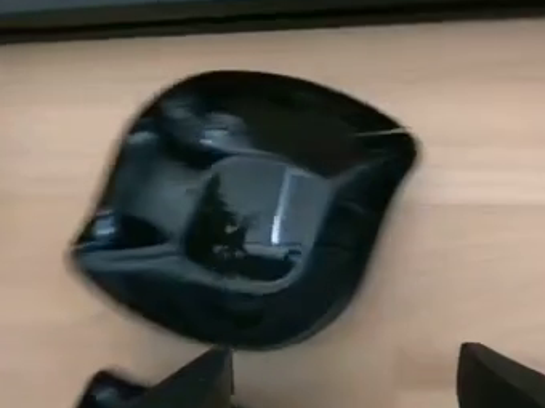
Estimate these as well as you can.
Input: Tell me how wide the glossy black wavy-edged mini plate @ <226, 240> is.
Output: 3.3 in.
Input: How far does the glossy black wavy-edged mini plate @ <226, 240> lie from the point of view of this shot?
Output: 5.9 in.
